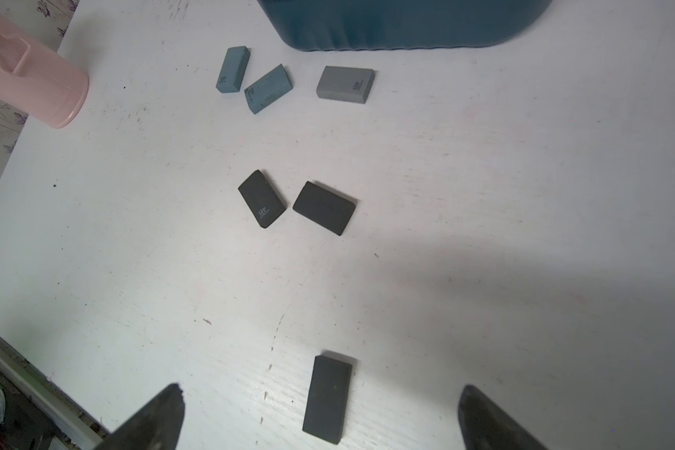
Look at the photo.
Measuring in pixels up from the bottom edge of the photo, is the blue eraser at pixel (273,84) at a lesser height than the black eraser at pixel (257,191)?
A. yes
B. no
B. no
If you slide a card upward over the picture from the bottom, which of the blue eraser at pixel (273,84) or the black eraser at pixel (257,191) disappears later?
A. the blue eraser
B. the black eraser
A. the blue eraser
